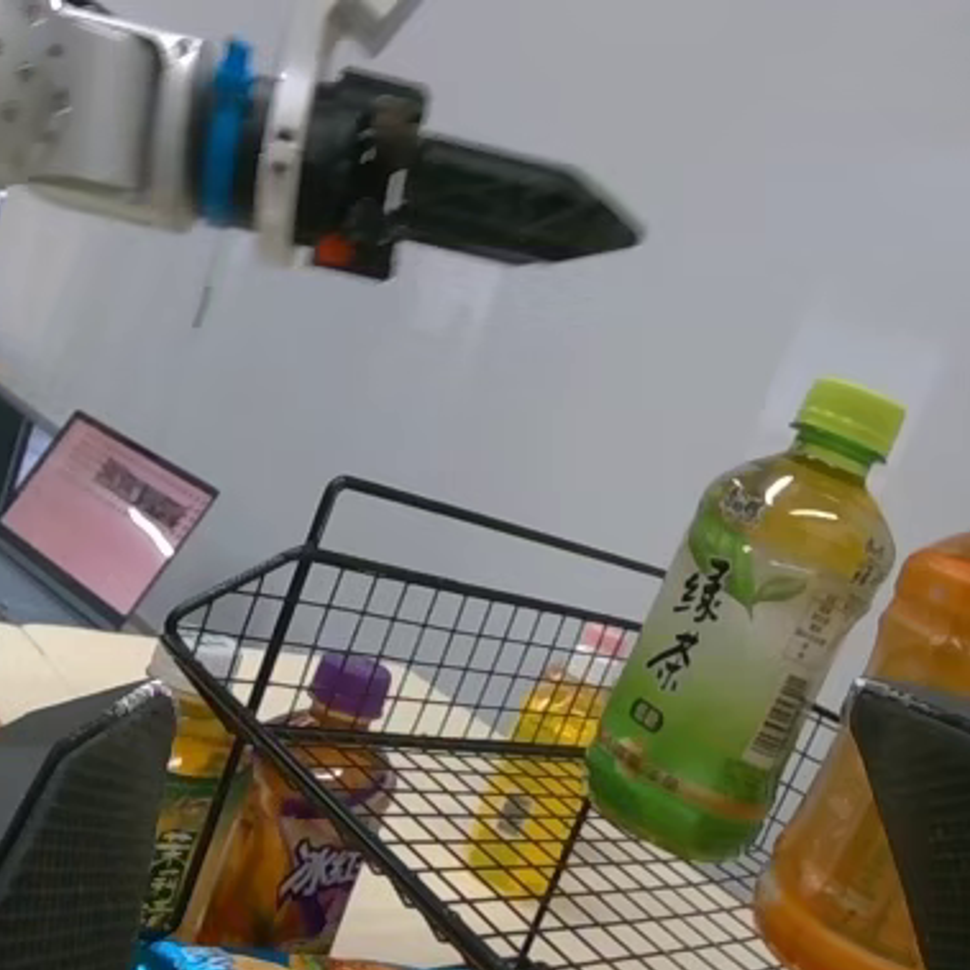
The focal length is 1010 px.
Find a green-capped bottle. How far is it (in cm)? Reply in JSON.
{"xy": [781, 564], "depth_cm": 27.6}
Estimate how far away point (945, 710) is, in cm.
8.8
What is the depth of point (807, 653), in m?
0.28
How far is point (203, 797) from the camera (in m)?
0.35
